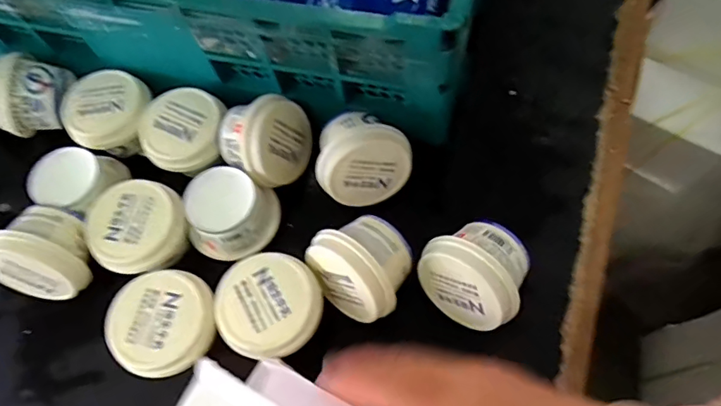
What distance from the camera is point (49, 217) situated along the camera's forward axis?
1.467 feet

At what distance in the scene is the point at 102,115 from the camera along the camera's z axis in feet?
1.628

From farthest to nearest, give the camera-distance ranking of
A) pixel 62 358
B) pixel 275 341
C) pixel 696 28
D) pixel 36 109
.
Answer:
pixel 696 28, pixel 36 109, pixel 62 358, pixel 275 341

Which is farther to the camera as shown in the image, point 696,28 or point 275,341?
point 696,28

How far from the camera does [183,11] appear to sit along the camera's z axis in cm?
42.1

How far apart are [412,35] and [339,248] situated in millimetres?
173

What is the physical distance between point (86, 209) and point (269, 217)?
16.9cm

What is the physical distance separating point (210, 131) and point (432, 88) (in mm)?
215

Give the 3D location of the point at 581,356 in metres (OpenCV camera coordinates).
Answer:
(0.191, 0.132, 0.432)

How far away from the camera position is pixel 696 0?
769 mm

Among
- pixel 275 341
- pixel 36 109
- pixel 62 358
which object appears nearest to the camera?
pixel 275 341

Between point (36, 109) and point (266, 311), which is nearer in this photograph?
point (266, 311)

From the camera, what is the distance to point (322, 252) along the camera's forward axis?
407mm

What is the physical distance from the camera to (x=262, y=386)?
0.408 meters

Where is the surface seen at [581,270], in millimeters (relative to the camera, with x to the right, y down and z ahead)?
(201, 61, 455)

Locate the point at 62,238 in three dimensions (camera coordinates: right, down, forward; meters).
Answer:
(-0.263, 0.031, 0.441)

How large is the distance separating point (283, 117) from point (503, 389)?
319 mm

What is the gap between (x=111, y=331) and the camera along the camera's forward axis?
40.7 centimetres

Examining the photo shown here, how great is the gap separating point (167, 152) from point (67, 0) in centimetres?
15.7

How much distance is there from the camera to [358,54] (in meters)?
0.426

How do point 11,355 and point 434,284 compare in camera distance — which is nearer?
point 434,284

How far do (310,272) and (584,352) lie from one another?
0.248 metres

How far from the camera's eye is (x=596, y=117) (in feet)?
1.695
